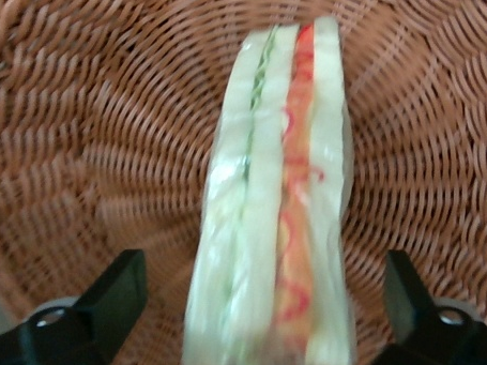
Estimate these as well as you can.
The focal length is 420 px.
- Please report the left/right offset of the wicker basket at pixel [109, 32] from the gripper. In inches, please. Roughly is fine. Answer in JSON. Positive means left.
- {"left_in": 3}
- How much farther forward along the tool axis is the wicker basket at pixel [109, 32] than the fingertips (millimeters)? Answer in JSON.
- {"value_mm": 69}
